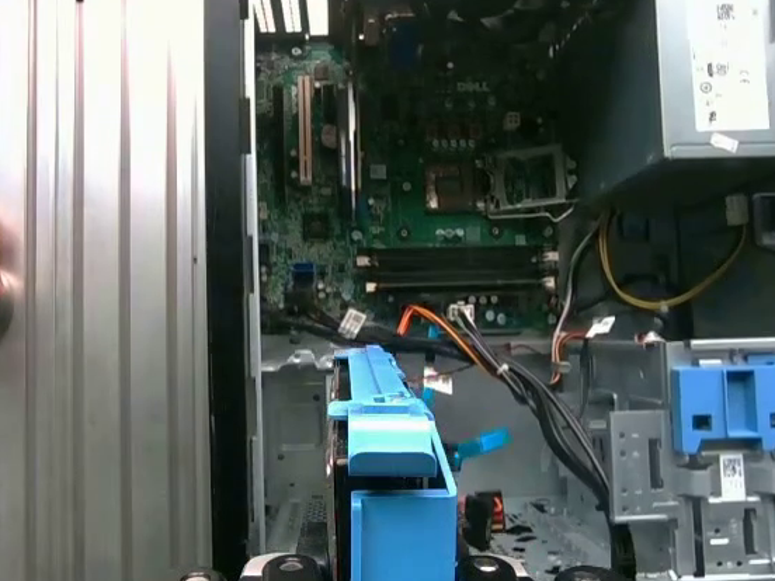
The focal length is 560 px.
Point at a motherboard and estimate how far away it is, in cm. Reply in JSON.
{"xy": [416, 176], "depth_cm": 45.5}
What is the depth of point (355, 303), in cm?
44.9
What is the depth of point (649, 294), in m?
0.461
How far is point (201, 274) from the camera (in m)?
0.468
